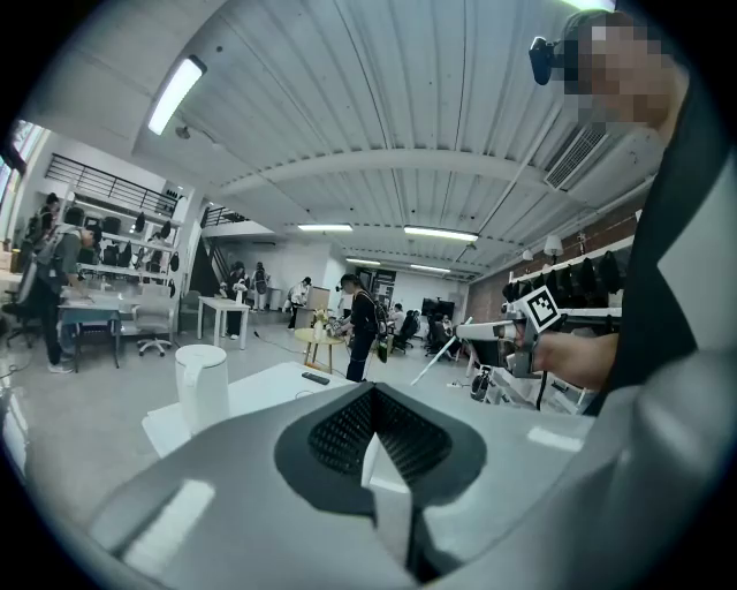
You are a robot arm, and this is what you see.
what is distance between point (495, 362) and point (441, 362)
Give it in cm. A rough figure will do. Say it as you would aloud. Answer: Four hundred eighteen centimetres
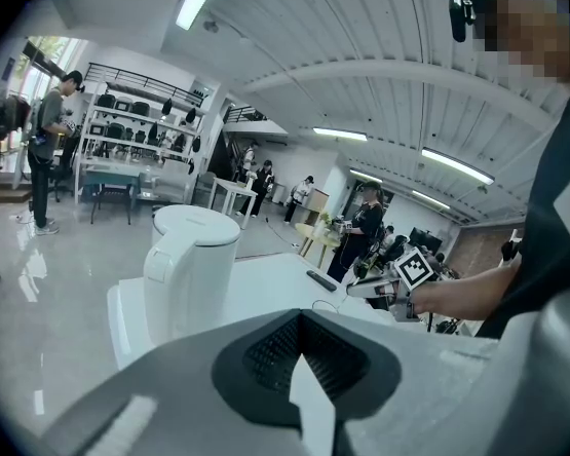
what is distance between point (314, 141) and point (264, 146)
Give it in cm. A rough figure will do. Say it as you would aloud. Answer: Two hundred ten centimetres
